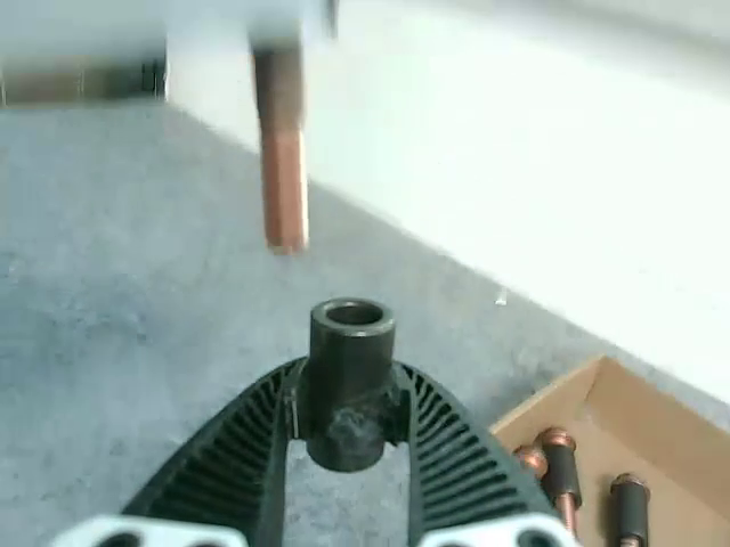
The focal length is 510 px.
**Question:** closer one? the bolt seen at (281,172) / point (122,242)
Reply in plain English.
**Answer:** It looks like the bolt seen at (281,172) is nearer.

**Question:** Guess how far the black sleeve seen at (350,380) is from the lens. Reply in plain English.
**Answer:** Maybe 10.7 cm.

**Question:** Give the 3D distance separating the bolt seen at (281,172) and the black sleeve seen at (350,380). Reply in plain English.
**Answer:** Somewhere around 4.5 cm.

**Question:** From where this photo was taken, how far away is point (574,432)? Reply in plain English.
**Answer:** It's about 31.9 cm away.

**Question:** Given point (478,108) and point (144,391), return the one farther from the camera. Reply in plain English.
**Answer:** Point (478,108) is farther.

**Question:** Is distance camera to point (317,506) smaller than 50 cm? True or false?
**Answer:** True.

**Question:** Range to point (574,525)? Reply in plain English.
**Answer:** Its depth is about 26.0 cm.

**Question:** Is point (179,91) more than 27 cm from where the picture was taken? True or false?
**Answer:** True.

